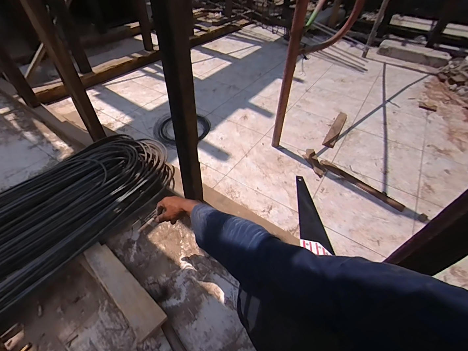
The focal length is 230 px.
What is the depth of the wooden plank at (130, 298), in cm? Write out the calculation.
Edges: (93, 245), (154, 331)
True size ≈ 32.0 cm
Size in the image = √((154 − 93)² + (331 − 245)²) = 105 px
Distance from the camera = focal length × true size ÷ size in the image = 230 × 32.0 ÷ 105 = 70.1 cm
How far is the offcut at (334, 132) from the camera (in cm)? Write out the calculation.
Edges: (344, 112), (326, 147)
True size ≈ 23.2 cm
Size in the image = √((344 − 326)² + (147 − 112)²) = 39 px
Distance from the camera = focal length × true size ÷ size in the image = 230 × 23.2 ÷ 39 = 136.8 cm
